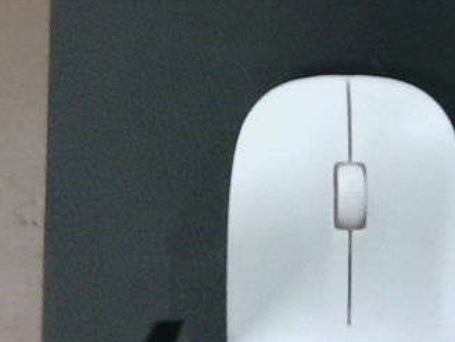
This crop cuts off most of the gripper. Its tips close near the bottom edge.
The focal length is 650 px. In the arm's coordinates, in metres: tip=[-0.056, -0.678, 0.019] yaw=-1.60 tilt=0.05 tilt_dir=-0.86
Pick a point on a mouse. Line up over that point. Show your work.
Mouse: pixel (347, 243)
Spot straight below the gripper: (362, 337)
Gap right in the image: about -0.004 m
Gap up in the image: about 0.026 m
Image right, in the arm's axes = (cos(yaw), sin(yaw)) = (cos(-1.60), sin(-1.60)) = (-0.029, -1.000)
Image up, in the arm's axes = (-sin(yaw), cos(yaw)) = (1.000, -0.029)
Move = gap right * image right + gap up * image up = -0.004 * (-0.029, -1.000) + 0.026 * (1.000, -0.029) = (0.026, 0.003) m
Goal = tip + move = (-0.056, -0.678) + (0.026, 0.003) = (-0.030, -0.675) m
Length of the move = sqrt(0.026^2 + 0.003^2) = 0.026 m
Lined up already (within 0.02 m)? 0.026 >= 0.02, so no
